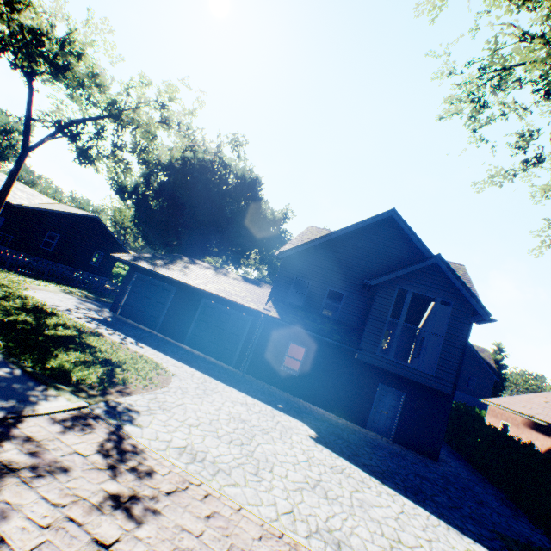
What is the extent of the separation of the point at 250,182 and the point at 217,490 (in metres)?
45.9

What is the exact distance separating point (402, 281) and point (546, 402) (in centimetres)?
1319

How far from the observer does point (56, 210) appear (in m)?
23.9

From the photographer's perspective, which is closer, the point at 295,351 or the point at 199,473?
the point at 199,473

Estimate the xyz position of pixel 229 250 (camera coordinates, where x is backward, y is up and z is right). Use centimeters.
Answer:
(-4819, 429, -806)

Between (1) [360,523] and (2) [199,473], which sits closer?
(2) [199,473]

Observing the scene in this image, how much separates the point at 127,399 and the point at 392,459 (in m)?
9.58

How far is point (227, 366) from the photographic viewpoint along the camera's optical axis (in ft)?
50.4

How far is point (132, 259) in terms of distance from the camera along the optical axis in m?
17.9

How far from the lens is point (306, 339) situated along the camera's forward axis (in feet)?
49.1

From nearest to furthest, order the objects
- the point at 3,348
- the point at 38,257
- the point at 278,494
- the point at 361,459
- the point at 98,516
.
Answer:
the point at 98,516, the point at 278,494, the point at 3,348, the point at 361,459, the point at 38,257

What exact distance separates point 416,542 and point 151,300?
16.9 meters

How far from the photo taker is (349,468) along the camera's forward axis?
26.5 feet

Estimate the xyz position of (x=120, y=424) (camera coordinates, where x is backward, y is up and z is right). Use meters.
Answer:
(-5.89, -3.17, -3.30)

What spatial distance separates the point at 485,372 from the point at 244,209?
44.1m

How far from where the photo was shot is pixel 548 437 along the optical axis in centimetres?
1441

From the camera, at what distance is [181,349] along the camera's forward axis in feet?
49.8

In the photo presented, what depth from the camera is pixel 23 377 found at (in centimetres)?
604

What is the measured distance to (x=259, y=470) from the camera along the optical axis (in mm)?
6156

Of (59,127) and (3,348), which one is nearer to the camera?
(3,348)

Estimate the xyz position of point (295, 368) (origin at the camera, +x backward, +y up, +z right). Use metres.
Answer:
(-24.30, -8.24, 1.78)

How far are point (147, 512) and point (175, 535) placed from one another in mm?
509

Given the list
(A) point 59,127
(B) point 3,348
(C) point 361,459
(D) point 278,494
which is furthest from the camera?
(A) point 59,127
